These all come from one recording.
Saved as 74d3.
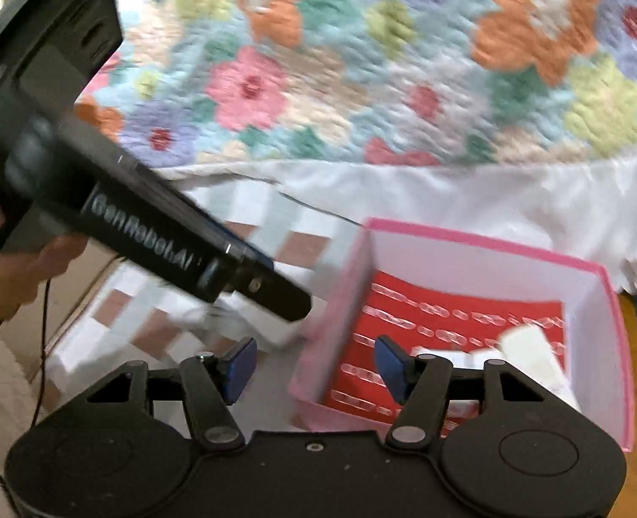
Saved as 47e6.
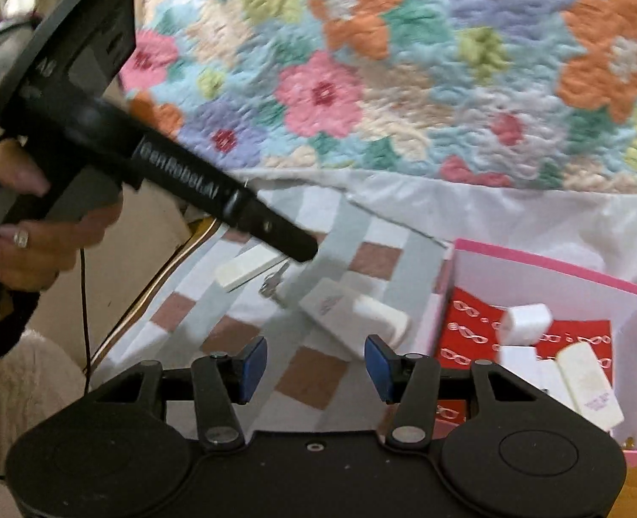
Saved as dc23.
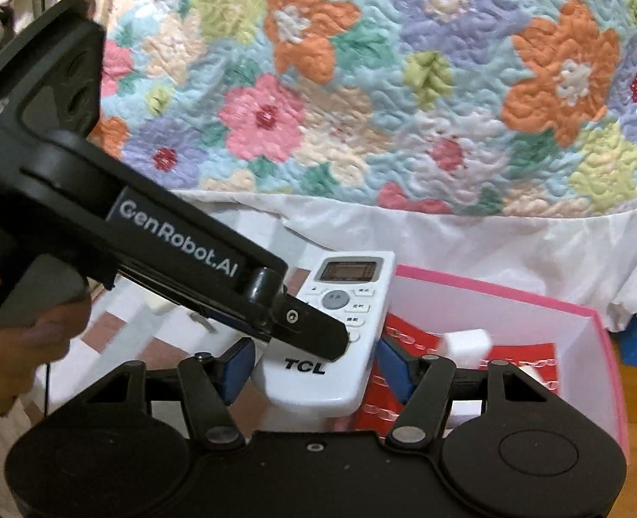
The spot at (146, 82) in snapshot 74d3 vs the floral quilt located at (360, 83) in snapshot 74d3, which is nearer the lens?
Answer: The floral quilt located at (360, 83) in snapshot 74d3
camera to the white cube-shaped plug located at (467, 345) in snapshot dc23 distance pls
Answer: Around 12.4 inches
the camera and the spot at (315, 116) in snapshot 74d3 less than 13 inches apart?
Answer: No
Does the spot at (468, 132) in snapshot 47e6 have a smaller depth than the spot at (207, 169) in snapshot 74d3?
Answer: Yes
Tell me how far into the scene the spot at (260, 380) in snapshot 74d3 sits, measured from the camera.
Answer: Around 13.1 inches
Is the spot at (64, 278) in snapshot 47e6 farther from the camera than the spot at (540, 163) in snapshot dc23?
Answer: Yes
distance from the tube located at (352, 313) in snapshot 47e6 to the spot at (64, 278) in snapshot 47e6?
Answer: Around 17.3 inches
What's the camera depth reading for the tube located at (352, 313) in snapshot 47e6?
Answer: Around 15.0 inches
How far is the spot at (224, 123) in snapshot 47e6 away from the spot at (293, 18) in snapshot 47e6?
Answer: Around 8.8 inches
